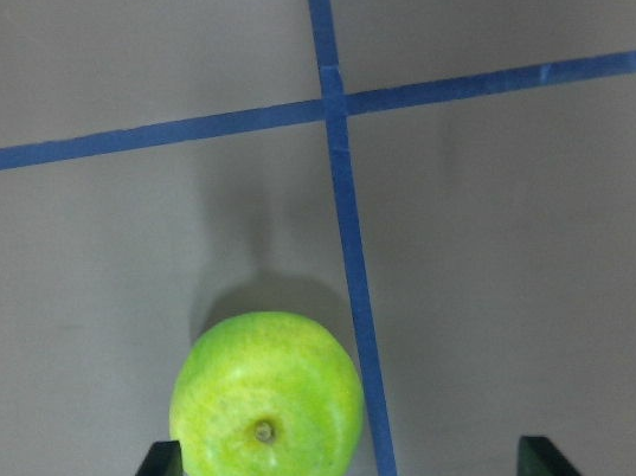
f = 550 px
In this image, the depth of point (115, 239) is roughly 26.2 centimeters.
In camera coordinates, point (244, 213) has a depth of 26.3 centimeters.
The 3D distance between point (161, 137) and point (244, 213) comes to 5.2 centimeters.
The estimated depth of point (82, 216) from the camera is 26.0 centimeters.
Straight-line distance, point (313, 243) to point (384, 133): 6.2 centimeters.
